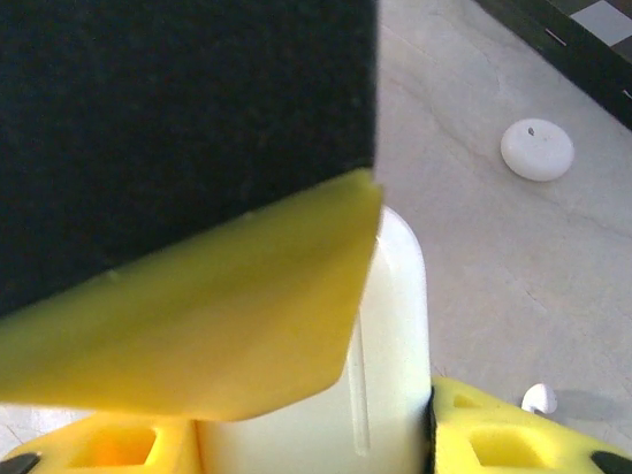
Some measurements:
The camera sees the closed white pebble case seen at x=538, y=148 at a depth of 12.4 inches.
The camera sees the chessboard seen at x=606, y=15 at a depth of 13.9 inches.
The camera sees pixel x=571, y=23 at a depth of 13.8 inches.
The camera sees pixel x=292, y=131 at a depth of 1.6 inches.
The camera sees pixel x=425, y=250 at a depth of 11.6 inches.
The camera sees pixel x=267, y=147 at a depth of 1.6 inches.
